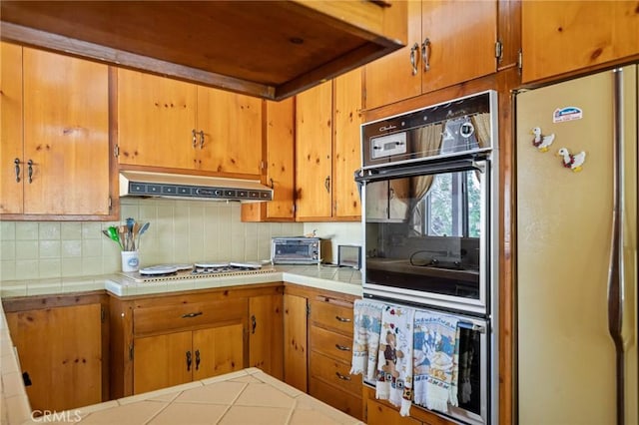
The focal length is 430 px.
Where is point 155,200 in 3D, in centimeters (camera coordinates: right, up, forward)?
(-111, 8, 289)

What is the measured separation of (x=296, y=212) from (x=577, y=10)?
2.19 meters

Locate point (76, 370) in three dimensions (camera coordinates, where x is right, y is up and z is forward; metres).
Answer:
(-1.32, -0.86, 2.32)

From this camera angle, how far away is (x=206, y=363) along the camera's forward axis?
252cm

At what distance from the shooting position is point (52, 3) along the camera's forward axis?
1.53ft

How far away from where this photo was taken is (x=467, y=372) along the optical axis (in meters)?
1.66

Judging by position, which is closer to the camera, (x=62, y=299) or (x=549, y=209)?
(x=549, y=209)

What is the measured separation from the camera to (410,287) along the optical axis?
190 cm

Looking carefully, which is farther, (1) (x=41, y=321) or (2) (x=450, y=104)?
(1) (x=41, y=321)

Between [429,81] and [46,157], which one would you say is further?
[46,157]

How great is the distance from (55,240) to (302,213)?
1.57 meters

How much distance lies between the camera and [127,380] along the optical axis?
228 centimetres

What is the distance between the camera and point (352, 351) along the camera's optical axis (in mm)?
2191

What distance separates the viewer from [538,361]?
1.46 meters

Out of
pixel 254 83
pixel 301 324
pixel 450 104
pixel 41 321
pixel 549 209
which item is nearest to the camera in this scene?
pixel 254 83

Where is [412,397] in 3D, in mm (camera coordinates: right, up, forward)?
(392, -777, 1793)

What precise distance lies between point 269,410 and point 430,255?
126 cm

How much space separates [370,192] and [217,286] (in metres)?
1.12

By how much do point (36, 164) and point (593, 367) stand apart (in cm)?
265

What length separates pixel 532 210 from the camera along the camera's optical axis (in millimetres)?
1474

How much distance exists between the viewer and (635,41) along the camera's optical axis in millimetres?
1239

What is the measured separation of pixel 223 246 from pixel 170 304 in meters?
0.86

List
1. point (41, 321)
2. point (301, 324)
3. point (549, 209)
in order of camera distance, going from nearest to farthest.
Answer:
point (549, 209)
point (41, 321)
point (301, 324)
